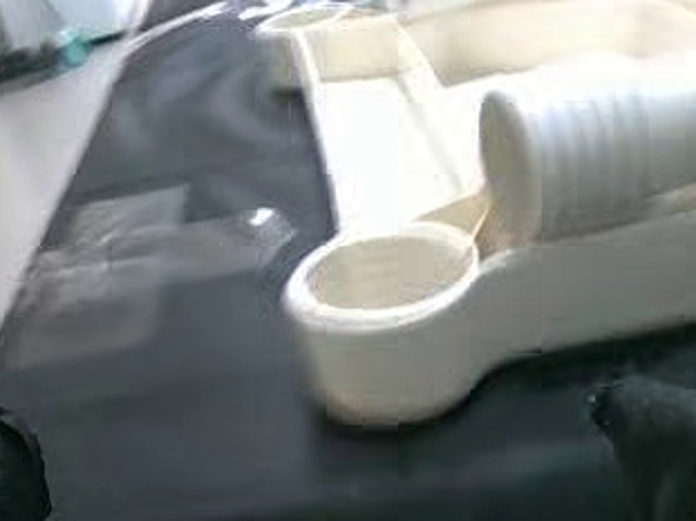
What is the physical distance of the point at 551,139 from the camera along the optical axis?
0.793 feet

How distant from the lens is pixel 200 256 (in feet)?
1.129

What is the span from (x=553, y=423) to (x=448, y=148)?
0.157 metres

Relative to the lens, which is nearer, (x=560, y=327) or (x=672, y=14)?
(x=560, y=327)

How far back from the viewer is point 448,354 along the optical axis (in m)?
0.256

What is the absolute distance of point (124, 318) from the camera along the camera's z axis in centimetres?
31.2

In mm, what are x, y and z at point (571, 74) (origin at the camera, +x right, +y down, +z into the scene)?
(57, -47, 246)

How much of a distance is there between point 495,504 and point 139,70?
0.433 metres

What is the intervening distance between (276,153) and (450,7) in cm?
14.7

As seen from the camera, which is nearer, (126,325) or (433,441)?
(433,441)

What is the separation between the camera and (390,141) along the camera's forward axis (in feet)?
1.352

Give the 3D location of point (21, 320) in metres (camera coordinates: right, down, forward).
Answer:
(-0.120, 0.022, 0.323)

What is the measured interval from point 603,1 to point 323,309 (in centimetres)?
29.5

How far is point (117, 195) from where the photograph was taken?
40.7 cm

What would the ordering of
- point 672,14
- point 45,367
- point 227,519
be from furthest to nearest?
point 672,14 → point 45,367 → point 227,519

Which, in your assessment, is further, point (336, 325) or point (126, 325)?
point (126, 325)

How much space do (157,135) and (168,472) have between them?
10.24 inches

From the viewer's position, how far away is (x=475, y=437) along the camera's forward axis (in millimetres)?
238

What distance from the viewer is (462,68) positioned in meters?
0.504

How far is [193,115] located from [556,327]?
27.7 centimetres

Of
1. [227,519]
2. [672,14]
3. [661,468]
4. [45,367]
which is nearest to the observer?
[661,468]

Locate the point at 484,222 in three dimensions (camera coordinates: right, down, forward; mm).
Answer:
(39, -10, 270)

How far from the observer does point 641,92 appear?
0.798 feet
